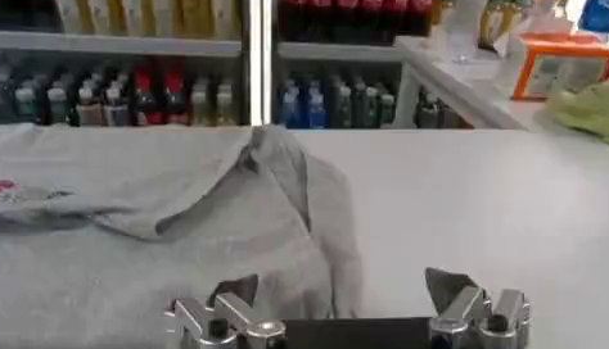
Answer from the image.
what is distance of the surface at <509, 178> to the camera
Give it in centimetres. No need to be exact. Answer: Roughly 42 cm.
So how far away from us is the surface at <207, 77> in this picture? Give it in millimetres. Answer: Roughly 1325 mm.
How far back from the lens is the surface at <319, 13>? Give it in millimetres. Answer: Roughly 1157 mm.
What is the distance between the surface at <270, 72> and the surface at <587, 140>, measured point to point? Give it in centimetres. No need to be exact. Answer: Roughly 76 cm.
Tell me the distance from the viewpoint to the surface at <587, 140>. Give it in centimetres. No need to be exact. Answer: Roughly 52 cm.
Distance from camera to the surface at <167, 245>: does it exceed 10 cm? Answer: Yep.
